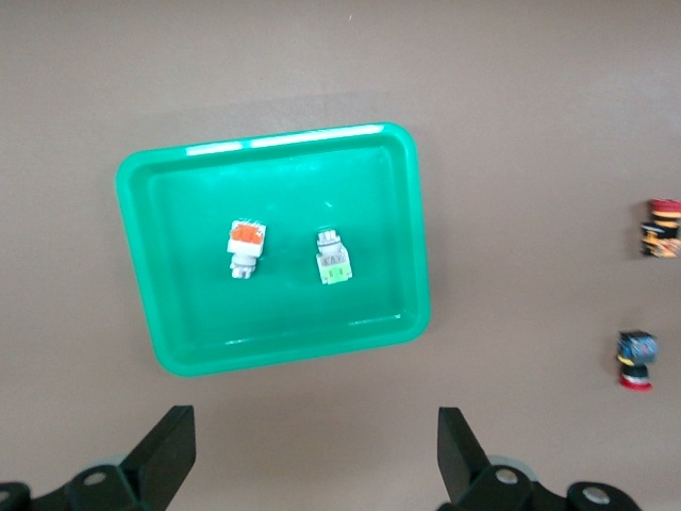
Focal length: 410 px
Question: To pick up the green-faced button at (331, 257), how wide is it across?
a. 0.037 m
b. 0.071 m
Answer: a.

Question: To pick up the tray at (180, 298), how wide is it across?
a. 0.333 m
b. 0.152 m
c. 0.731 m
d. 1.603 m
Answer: a.

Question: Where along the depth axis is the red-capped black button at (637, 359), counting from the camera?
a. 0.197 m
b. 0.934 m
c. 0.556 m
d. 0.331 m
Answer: c.

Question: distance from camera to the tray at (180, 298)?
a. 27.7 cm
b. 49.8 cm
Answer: b.

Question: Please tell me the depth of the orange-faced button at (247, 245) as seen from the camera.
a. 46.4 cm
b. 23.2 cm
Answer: a.

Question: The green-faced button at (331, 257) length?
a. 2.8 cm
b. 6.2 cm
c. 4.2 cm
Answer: b.

